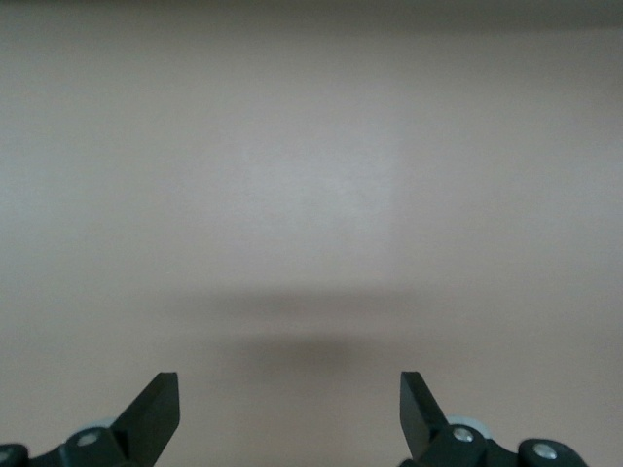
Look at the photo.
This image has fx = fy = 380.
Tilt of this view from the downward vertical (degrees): 2°
